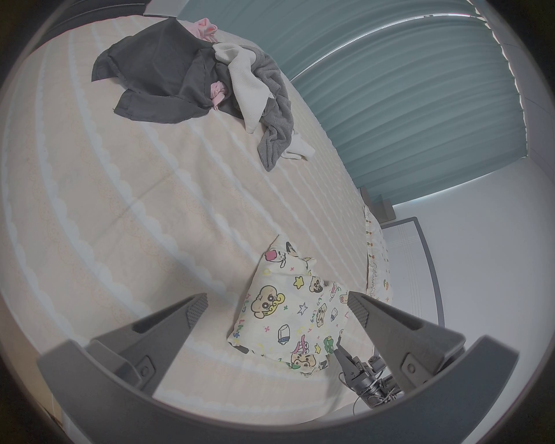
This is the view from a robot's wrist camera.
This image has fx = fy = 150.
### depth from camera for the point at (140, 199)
137 millimetres

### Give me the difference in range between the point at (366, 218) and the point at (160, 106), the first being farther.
873 millimetres

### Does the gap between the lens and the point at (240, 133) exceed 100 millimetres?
Yes

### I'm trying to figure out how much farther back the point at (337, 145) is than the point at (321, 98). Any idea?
250 millimetres

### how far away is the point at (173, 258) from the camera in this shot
152 millimetres

